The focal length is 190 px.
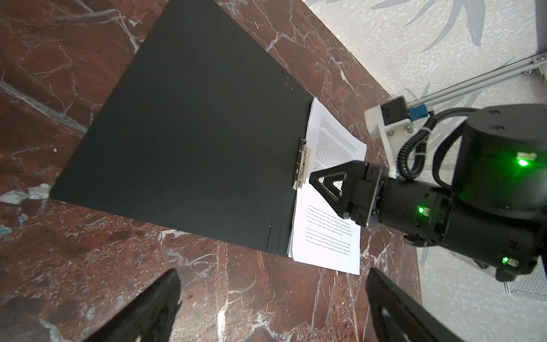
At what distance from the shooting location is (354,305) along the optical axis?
1.302 ft

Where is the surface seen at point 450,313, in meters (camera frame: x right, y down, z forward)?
(0.563, 0.422, 0.605)

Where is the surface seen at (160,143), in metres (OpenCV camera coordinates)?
(-0.127, -0.028, 0.217)

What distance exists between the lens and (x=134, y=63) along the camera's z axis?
213 mm

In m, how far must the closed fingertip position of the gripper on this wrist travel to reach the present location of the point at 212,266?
0.166

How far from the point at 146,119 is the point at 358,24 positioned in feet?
1.922

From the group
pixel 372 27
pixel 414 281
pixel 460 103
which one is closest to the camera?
pixel 372 27

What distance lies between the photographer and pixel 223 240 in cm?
24.4

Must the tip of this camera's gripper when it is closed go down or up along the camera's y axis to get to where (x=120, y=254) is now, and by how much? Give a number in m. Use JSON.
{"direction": "down", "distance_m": 0.024}

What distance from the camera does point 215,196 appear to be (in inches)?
9.72

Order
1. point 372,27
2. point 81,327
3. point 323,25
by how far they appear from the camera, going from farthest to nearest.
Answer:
point 372,27, point 323,25, point 81,327

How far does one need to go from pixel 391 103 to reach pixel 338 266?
29.0 centimetres

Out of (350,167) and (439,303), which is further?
(439,303)

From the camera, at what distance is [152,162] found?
210 mm

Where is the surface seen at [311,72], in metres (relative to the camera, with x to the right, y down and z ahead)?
(0.088, -0.205, 0.429)

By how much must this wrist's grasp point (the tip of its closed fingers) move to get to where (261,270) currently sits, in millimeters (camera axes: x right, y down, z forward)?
(-14, 82, 179)

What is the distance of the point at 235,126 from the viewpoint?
282mm

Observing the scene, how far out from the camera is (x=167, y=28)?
0.243 meters

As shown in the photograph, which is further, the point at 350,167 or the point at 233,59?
the point at 233,59

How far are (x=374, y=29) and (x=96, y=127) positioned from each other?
0.664m

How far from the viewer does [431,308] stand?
2.099 feet

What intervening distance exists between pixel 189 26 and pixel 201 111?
11.3cm

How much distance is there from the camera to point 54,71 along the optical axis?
6.81 inches

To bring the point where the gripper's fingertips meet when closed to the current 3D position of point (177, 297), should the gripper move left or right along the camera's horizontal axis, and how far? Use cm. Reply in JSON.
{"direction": "left", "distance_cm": 4.5}

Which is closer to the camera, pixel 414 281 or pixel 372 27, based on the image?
pixel 372 27

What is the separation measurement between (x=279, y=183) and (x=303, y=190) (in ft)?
0.185

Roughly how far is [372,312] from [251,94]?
29.5cm
